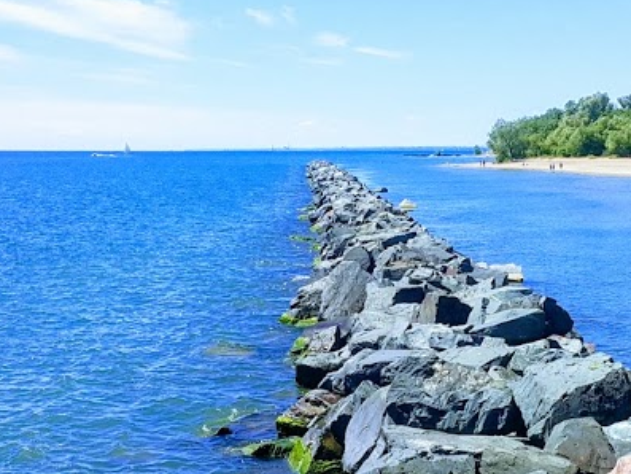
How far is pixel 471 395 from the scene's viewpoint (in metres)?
16.1

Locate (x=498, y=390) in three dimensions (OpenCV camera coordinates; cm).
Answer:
(277, 233, 1628)

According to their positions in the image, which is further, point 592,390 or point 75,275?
point 75,275

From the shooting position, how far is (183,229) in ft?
241

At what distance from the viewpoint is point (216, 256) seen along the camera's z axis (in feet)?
177

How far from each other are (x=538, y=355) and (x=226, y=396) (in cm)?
745

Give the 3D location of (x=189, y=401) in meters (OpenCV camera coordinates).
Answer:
(-2.57, 3.43, 23.10)

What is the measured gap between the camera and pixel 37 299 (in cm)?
4055

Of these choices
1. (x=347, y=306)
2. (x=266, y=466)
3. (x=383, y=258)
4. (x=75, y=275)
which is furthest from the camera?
(x=75, y=275)

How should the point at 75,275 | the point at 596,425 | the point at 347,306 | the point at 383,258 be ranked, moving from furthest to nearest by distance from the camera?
the point at 75,275, the point at 383,258, the point at 347,306, the point at 596,425

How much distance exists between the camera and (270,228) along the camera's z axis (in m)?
72.7

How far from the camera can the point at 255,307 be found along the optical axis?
3634 centimetres

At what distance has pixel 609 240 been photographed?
59014 millimetres

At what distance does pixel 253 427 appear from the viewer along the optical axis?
68.0ft

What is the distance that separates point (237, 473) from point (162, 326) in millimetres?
15617

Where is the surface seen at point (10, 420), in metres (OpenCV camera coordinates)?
(-5.89, 3.61, 22.14)

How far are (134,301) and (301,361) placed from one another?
54.7ft

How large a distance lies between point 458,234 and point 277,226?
13.5 meters

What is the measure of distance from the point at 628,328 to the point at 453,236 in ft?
114

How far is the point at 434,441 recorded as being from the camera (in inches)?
563

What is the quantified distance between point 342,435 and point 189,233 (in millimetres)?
53216

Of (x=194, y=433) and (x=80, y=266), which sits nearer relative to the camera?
(x=194, y=433)

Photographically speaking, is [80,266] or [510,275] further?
[80,266]
